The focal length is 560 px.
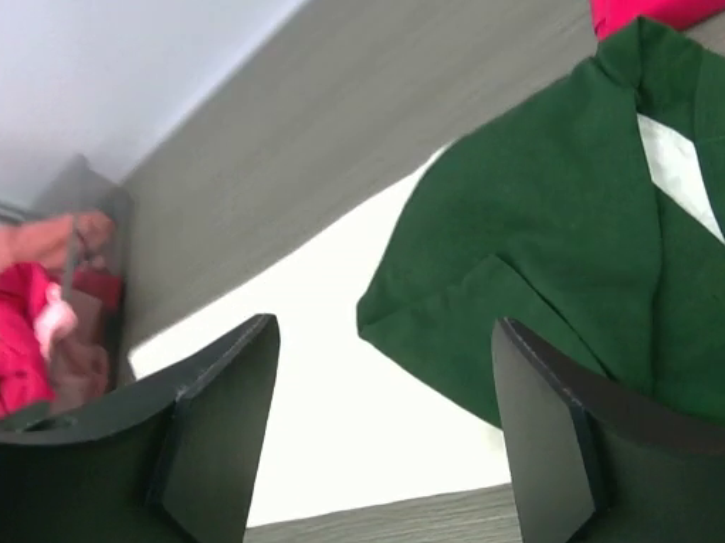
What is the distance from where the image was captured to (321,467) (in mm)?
423

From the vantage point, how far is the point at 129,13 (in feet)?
2.209

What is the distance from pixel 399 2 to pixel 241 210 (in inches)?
10.65

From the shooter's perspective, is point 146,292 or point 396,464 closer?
point 396,464

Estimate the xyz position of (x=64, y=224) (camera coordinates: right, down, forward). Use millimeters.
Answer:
(-456, -72, 871)

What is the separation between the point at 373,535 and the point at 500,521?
0.099 metres

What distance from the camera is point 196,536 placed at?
9.3 cm

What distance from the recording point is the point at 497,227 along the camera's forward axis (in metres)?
0.356

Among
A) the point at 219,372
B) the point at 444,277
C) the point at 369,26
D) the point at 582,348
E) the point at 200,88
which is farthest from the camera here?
the point at 200,88

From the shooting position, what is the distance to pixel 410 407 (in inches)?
14.95

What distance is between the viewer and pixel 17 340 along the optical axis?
2.164ft

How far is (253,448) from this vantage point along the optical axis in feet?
0.421

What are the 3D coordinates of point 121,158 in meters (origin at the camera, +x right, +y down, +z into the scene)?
(-0.381, -0.180, 0.893)

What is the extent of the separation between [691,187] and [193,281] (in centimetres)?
51.9

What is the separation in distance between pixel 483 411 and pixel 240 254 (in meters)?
0.349

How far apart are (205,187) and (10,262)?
39.8 cm

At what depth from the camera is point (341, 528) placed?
0.397 meters

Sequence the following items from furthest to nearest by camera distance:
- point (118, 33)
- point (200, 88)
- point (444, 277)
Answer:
point (200, 88)
point (118, 33)
point (444, 277)

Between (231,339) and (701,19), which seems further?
(701,19)

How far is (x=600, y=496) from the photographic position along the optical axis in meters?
0.073

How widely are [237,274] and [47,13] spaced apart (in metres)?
0.402

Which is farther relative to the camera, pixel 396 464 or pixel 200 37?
pixel 200 37

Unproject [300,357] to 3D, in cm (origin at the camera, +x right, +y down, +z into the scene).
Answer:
(-5.3, 7.3, 47.7)
